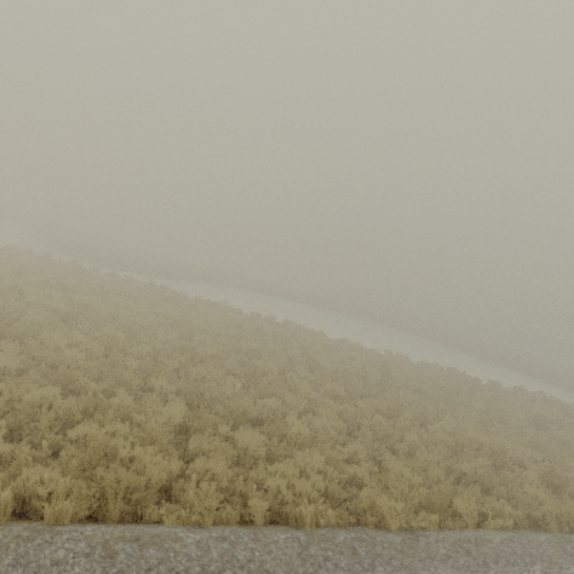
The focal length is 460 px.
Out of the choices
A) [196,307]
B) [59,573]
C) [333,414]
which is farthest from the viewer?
[196,307]

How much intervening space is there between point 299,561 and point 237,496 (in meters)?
1.77

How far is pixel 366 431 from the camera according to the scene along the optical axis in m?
11.3

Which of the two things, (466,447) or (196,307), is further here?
(196,307)

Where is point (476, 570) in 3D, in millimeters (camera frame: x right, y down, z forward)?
(2480, 3735, 6280)

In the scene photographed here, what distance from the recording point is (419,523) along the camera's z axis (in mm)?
7218

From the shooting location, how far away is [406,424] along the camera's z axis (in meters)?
12.4

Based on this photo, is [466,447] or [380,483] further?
[466,447]

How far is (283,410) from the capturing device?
1120 centimetres

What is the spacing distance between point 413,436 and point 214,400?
5.02 meters

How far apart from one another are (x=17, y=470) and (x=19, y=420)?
59.8 inches

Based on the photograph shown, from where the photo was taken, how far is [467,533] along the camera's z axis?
7493 mm

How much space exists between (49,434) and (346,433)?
6857mm

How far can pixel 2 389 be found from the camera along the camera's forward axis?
27.0ft

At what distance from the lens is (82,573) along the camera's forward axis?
4.25 m

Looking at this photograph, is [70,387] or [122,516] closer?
[122,516]

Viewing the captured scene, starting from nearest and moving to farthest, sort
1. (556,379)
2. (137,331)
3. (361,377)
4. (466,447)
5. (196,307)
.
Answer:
1. (466,447)
2. (137,331)
3. (361,377)
4. (196,307)
5. (556,379)

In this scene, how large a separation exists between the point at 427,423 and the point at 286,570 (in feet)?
34.1
